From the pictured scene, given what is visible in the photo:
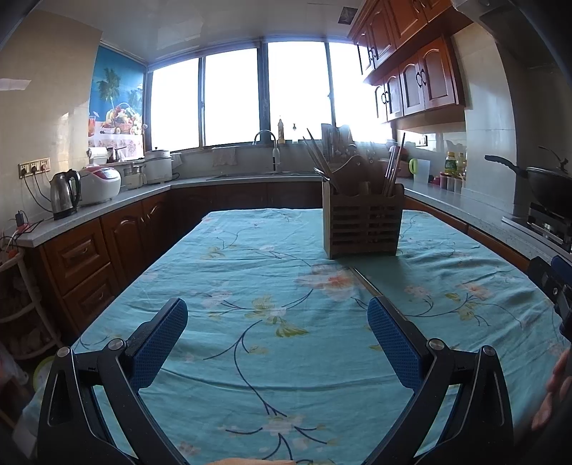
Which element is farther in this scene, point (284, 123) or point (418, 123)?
point (284, 123)

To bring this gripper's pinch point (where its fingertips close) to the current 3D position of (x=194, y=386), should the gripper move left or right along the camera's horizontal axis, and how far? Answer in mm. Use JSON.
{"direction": "left", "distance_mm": 71}

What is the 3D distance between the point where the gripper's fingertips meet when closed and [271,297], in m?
0.16

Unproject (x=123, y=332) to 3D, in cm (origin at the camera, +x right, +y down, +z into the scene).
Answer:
(-18.5, 11.9, 20.2)

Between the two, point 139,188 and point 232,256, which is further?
point 139,188

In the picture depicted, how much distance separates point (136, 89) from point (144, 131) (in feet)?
1.68

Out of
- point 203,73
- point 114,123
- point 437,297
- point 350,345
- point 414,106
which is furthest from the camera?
point 203,73

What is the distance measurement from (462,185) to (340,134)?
108.4cm

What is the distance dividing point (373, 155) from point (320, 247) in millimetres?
1554

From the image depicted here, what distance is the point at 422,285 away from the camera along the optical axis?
279mm

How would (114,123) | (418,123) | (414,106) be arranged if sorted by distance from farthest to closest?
(114,123) > (418,123) > (414,106)

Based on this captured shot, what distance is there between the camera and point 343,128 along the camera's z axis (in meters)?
1.64

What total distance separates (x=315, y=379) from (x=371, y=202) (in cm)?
29.6

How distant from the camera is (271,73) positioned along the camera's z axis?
178.1 cm

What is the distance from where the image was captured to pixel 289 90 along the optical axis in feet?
6.01

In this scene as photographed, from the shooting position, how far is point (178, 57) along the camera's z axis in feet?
5.49

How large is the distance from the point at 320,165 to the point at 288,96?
75.58 inches

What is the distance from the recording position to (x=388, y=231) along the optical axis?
0.37 metres

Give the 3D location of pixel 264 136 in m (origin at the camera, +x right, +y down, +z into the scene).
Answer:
(-0.097, -0.881, 1.836)

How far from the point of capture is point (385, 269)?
33.5 centimetres

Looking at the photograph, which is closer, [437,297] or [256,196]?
[437,297]

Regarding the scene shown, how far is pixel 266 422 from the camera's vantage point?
122 millimetres

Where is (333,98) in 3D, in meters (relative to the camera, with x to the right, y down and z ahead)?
(0.566, -1.333, 1.813)

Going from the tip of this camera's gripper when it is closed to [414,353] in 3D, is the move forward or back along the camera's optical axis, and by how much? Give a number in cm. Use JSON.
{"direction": "back", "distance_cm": 7.2}

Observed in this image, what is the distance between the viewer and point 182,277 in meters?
0.34

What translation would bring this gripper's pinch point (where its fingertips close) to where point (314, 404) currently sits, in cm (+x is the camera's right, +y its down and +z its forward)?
(3.2, 10.1, 0.6)

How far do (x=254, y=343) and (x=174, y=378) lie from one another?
90 millimetres
